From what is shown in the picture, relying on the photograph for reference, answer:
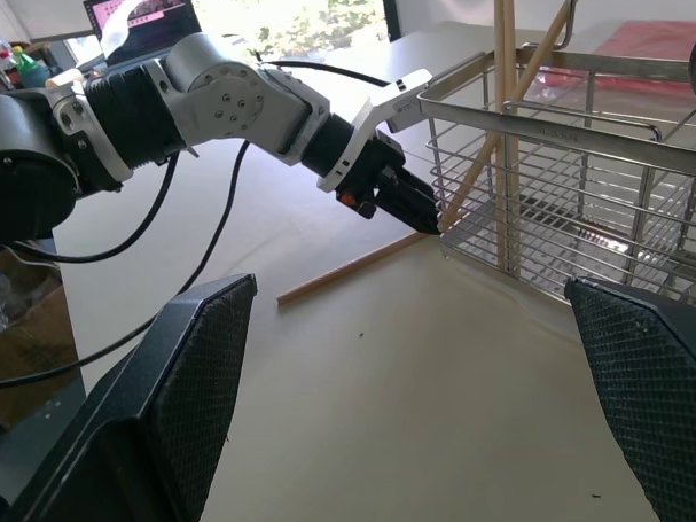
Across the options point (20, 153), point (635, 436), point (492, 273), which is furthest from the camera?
point (492, 273)

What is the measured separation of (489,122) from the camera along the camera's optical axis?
243 millimetres

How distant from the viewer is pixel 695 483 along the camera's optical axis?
6.5cm

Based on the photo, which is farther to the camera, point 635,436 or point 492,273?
point 492,273

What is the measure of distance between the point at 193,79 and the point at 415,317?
218 millimetres

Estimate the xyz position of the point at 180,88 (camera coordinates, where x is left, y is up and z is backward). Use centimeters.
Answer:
(10.4, 10.7, -27.8)

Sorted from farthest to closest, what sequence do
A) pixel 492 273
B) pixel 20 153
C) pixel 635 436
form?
pixel 492 273
pixel 20 153
pixel 635 436

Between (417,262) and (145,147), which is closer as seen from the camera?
(145,147)

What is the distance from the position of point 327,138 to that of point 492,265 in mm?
155

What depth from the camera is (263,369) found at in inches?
12.86

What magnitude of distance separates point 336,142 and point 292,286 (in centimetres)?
12.9

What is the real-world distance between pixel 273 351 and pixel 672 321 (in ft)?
0.959

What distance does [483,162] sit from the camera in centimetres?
28.5

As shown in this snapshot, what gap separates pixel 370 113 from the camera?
31.4 centimetres

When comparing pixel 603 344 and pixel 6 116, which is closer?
pixel 603 344

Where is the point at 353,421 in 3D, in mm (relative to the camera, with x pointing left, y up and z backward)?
(-4, -99, -279)

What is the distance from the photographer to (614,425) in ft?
0.277

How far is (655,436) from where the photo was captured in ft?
0.239

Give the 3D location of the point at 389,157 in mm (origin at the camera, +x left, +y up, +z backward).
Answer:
(-32, 79, -347)

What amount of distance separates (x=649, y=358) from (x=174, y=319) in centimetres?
7.8

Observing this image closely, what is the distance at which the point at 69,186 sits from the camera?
25.9 centimetres

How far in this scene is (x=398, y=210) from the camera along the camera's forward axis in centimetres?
36.9

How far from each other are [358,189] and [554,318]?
0.554 feet
